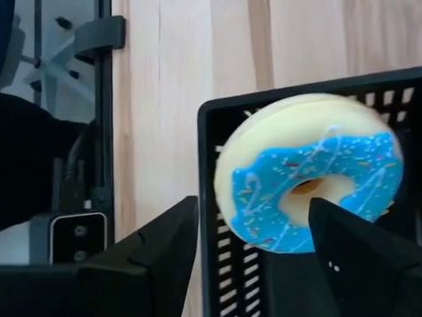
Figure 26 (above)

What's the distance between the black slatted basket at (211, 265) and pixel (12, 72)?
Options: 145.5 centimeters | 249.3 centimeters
145.5 centimeters
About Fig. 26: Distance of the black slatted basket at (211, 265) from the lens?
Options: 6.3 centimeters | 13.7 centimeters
13.7 centimeters
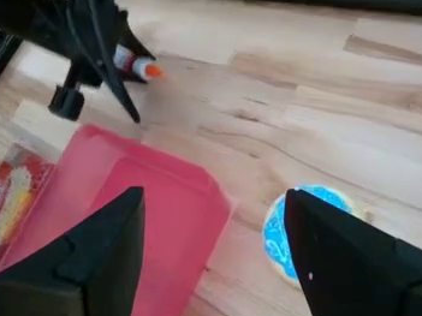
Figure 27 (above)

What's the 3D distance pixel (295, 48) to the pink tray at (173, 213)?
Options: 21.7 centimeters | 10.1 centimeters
21.7 centimeters
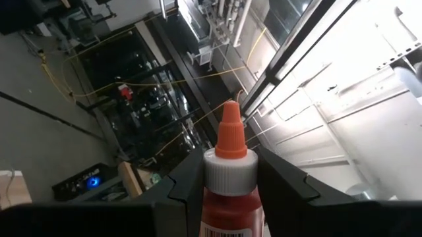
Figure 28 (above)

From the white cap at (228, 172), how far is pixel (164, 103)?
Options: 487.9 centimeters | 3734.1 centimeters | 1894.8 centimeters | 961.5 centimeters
487.9 centimeters
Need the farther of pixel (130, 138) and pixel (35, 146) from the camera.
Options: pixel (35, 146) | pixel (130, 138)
pixel (130, 138)
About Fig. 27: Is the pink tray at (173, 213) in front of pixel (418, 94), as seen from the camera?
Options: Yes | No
No
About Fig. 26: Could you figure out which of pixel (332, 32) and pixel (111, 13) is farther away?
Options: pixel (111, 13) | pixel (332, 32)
pixel (111, 13)
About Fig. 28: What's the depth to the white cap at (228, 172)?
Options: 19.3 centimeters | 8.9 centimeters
8.9 centimeters
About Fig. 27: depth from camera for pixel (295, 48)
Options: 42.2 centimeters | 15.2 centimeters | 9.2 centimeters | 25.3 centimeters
42.2 centimeters
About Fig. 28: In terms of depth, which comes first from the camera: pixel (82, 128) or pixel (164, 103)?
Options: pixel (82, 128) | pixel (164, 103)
pixel (82, 128)
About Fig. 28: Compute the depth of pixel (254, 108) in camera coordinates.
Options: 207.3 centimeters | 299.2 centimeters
299.2 centimeters
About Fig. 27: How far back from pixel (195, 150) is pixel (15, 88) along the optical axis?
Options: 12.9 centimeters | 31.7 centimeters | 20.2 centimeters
20.2 centimeters
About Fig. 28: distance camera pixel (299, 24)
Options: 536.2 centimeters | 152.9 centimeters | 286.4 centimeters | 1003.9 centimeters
152.9 centimeters
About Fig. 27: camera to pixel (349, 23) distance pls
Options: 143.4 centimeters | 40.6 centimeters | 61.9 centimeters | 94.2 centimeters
40.6 centimeters
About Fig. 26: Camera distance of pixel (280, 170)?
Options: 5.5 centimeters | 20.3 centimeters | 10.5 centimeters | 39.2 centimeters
10.5 centimeters
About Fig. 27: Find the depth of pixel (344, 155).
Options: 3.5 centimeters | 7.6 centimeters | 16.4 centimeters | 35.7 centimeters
35.7 centimeters
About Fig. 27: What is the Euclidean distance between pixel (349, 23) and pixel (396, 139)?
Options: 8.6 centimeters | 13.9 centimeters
13.9 centimeters
